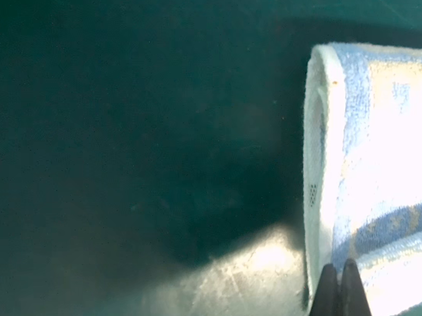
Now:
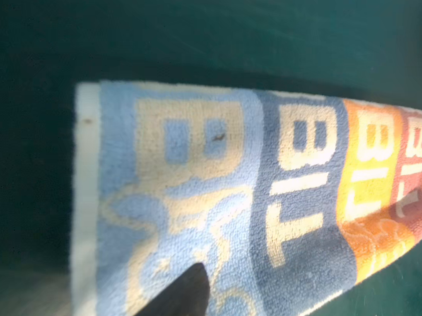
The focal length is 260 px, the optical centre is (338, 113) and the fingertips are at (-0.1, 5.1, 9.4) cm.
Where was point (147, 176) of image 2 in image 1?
[377, 141]
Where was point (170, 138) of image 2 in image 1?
[397, 103]
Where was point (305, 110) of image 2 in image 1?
out of view
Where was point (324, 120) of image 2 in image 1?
out of view
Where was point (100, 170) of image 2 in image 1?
[345, 132]
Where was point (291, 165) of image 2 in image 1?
out of view
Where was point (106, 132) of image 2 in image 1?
[349, 94]
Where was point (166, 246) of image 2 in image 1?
[376, 210]
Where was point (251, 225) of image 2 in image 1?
out of view
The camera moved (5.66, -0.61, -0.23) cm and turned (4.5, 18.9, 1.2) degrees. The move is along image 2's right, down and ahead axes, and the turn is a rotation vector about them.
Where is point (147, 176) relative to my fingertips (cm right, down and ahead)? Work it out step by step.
Same point in image 1: (377, 141)
Lens distortion: small
Without the rotation = (377, 141) rotated by (-4.5, -18.9, -1.2) degrees = (291, 162)
Disparity in x = 291 - 147 = 144 px
Pixels from centre = 291 - 338 = -47 px
Depth = (focal length × move right - pixels from centre × move ahead) / disparity = (260 × 5.66 - (-47) × (-0.23)) / 144 = (1471.6 - 10.81) / 144 = 1460.79 / 144 = 10.1 cm
Right of the camera = (x - centre x) × depth / focal length = (147 - 338) × 10.1 / 260 = -7.4 cm
Down from the camera = (y - centre y) × depth / focal length = (176 - 113) × 10.1 / 260 = 2.4 cm
Offset = (right, down, depth) - fingertips = (-7.4, 2.4, 10.1) - (-0.1, 5.1, 9.4) = (-7.3, -2.7, 0.7) cm
Would the fingertips close on that exact spot? no
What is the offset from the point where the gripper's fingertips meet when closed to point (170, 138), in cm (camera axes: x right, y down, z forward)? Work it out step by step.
Same point in image 1: (397, 103)
Lens distortion: small
Without the rotation = (397, 103) rotated by (-4.5, -18.9, -1.2) degrees = (310, 123)
Disparity in x = 310 - 170 = 140 px
Pixels from centre = 310 - 338 = -28 px
Depth = (focal length × move right - pixels from centre × move ahead) / disparity = (260 × 5.66 - (-28) × (-0.23)) / 140 = (1471.6 - 6.44) / 140 = 1465.16 / 140 = 10.5 cm
Right of the camera = (x - centre x) × depth / focal length = (170 - 338) × 10.5 / 260 = -6.8 cm
Down from the camera = (y - centre y) × depth / focal length = (138 - 113) × 10.5 / 260 = 1.0 cm
Offset = (right, down, depth) - fingertips = (-6.8, 1.0, 10.5) - (-0.1, 5.1, 9.4) = (-6.7, -4.1, 1.1) cm
Would the fingertips close on that exact spot? no
